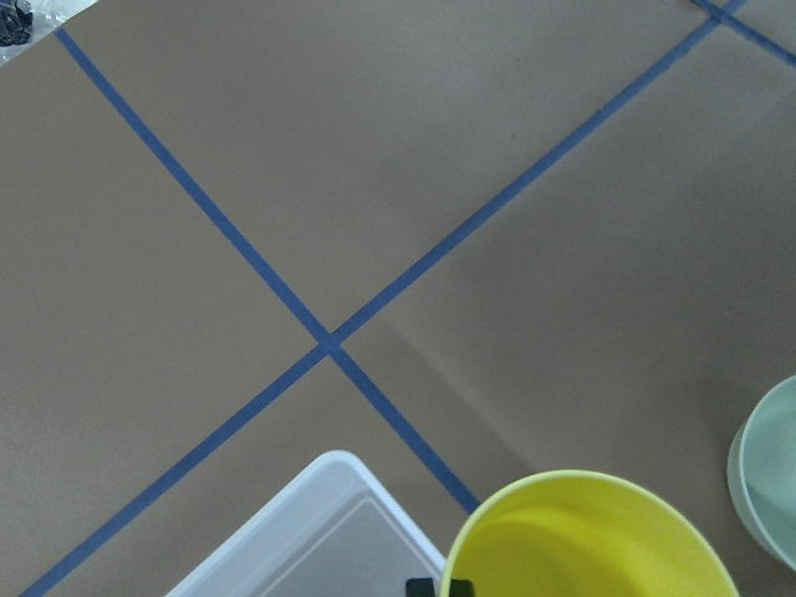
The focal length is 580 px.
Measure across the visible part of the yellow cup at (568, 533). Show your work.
True span ≈ 7.7 cm
Opposite edges: (459, 533), (698, 533)
Apparent span = 698 − 459 = 239 px
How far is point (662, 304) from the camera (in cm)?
38.1
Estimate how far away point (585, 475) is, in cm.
18.9
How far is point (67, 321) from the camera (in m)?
0.415
